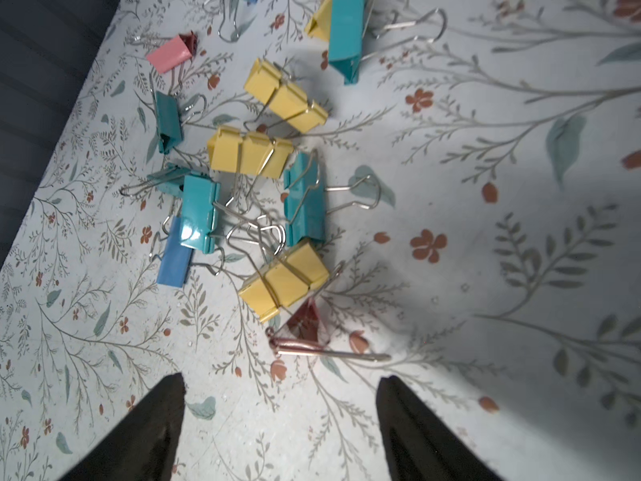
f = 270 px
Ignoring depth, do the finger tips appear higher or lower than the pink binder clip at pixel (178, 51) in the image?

lower

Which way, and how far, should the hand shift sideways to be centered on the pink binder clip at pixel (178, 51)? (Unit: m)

left: 0.106 m

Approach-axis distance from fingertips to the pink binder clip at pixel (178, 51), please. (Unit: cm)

25.2 cm

